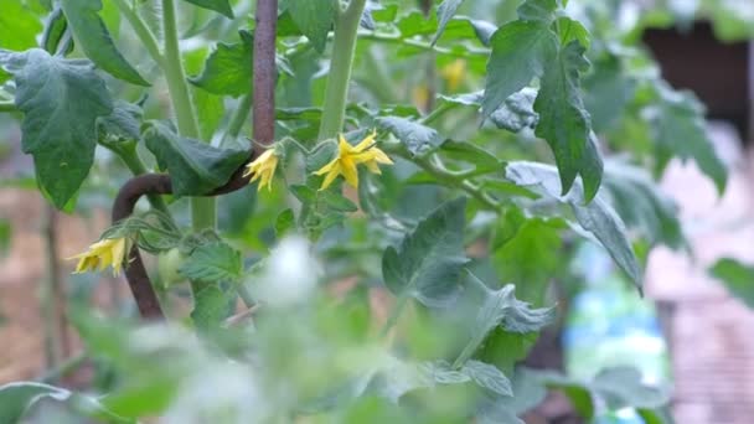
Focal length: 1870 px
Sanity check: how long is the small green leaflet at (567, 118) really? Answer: 59 millimetres.
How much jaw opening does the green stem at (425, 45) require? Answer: 4 millimetres.
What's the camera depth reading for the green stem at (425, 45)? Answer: 903 millimetres.
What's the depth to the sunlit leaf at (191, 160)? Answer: 753 millimetres.
